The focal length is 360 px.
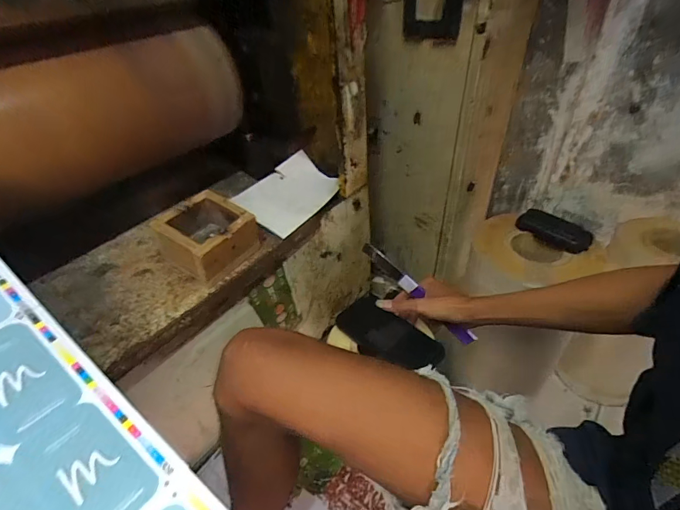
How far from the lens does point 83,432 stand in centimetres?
26.8

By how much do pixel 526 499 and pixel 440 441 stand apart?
8.6 cm

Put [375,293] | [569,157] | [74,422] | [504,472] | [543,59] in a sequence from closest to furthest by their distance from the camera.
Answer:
[74,422] < [504,472] < [543,59] < [569,157] < [375,293]

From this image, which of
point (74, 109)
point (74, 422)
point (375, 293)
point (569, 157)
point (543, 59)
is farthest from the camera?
point (375, 293)

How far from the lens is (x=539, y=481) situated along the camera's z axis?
1.068 ft

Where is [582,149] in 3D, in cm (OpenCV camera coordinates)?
(59.7, -26.0, 89.7)

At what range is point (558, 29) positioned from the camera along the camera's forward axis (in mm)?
776

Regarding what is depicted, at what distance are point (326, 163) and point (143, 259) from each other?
1.476 ft

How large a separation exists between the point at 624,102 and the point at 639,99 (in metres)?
0.027

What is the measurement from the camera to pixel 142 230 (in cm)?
66.9

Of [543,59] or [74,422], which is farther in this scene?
[543,59]

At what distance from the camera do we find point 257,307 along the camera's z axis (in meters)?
0.694

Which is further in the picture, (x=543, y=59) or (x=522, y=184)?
(x=522, y=184)

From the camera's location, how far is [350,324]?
58.2 centimetres

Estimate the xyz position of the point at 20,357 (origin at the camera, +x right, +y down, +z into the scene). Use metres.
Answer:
(-0.254, 0.082, 0.290)

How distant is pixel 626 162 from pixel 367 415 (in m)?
0.918

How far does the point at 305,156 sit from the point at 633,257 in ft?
2.258

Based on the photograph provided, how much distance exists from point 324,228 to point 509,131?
561 mm

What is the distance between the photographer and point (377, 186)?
1051 millimetres

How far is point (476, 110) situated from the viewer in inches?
31.79

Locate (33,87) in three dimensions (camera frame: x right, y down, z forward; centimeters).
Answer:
(-47.0, -25.7, 56.0)

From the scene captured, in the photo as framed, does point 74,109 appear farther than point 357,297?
No

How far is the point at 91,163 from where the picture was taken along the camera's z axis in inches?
26.63
